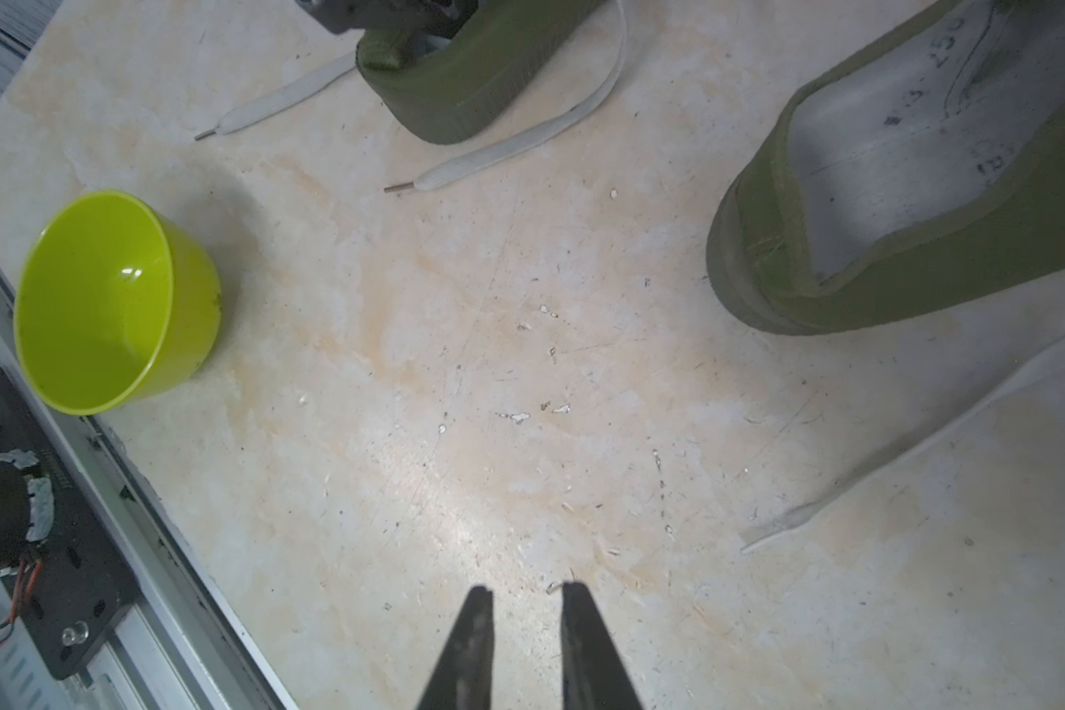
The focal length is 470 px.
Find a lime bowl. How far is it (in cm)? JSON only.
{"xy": [117, 314], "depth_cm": 29.4}
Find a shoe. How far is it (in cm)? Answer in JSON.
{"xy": [999, 147], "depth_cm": 18.4}
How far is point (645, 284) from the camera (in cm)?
22.8
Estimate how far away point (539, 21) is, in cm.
21.2
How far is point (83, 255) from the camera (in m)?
0.274
